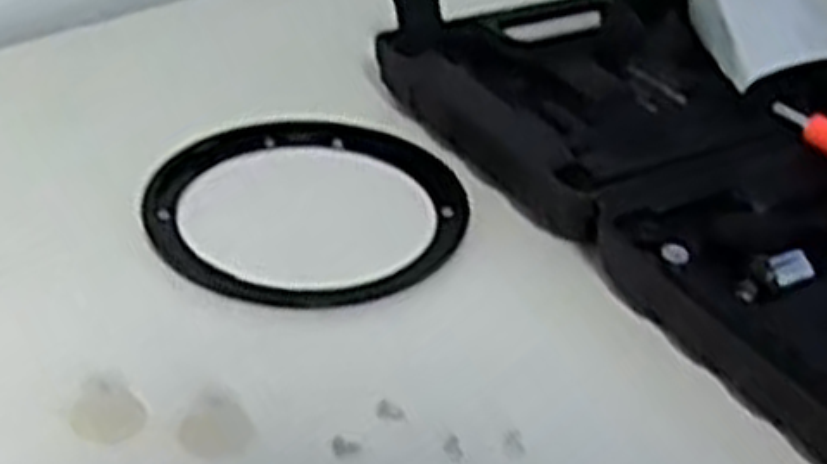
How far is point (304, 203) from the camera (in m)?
0.564
